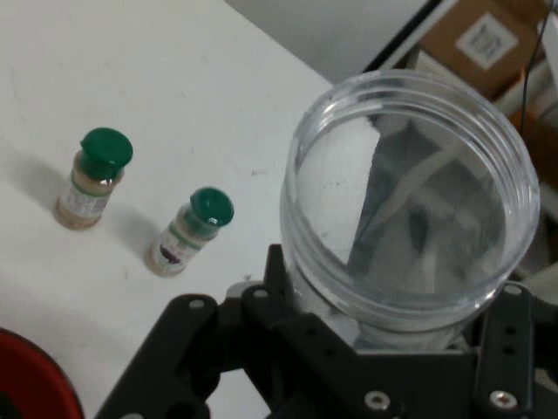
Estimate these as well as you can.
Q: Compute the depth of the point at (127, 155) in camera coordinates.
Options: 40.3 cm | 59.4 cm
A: 40.3 cm
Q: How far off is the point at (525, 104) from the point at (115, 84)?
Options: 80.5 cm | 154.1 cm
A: 80.5 cm
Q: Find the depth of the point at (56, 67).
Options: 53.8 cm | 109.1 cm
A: 53.8 cm
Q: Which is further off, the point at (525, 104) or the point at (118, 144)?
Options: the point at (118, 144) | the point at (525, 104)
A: the point at (525, 104)
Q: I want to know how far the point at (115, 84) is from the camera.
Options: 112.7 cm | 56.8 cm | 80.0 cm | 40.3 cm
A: 56.8 cm
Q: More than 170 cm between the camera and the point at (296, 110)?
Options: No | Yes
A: No
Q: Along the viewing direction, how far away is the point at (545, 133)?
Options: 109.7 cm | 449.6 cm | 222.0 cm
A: 109.7 cm
